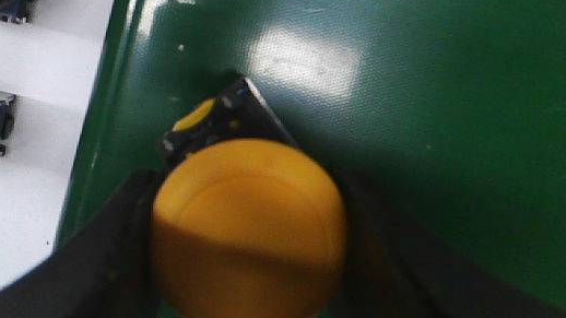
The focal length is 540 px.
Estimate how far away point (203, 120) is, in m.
0.136
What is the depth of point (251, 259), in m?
0.098
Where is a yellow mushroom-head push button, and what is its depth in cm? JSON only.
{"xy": [250, 226], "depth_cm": 9.8}
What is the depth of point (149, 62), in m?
0.172
